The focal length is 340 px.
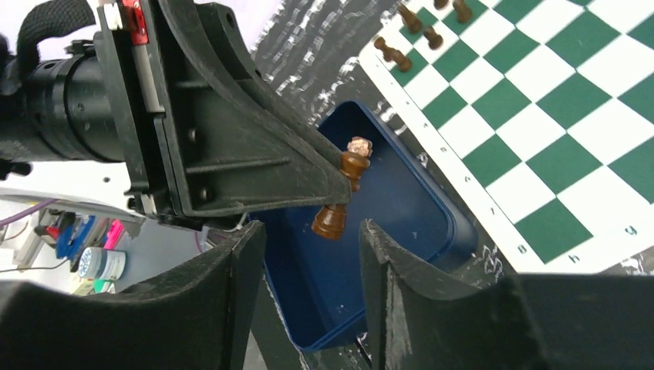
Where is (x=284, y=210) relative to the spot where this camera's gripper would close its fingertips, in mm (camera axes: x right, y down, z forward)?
(-48, 10, 285)

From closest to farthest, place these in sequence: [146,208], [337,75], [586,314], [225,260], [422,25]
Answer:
[586,314] → [225,260] → [146,208] → [422,25] → [337,75]

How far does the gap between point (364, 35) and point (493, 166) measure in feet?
0.821

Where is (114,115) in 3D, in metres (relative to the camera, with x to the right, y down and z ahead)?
(-0.094, -0.032, 0.146)

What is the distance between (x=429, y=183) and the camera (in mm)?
266

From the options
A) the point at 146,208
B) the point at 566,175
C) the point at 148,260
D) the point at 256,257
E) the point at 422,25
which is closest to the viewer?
the point at 256,257

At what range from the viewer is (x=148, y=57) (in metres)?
0.140

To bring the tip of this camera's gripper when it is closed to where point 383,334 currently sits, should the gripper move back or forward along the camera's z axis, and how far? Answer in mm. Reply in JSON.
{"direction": "back", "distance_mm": 61}

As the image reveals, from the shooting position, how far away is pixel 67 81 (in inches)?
6.35

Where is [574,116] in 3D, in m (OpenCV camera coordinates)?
(0.192, -0.056, 0.258)

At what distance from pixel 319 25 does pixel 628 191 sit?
0.429 m

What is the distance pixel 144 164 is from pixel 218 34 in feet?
0.254

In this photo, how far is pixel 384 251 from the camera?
4.02 inches

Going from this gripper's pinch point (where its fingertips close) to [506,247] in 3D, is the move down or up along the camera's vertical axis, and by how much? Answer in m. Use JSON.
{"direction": "down", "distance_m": 0.030}

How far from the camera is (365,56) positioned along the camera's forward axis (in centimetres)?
42.1

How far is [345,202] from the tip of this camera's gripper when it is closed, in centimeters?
2.6

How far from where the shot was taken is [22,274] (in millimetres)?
1060

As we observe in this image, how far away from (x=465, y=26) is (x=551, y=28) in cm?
8.0

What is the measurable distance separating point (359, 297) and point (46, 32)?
11.93 inches

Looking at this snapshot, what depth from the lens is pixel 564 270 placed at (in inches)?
9.34

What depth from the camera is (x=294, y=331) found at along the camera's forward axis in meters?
0.312

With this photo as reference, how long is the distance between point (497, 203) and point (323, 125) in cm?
18.3

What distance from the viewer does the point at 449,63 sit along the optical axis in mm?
340

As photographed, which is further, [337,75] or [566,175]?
[337,75]

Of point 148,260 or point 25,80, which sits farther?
point 148,260

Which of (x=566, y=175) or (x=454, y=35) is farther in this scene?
(x=454, y=35)

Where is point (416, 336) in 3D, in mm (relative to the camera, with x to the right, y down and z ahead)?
(16, 26, 58)
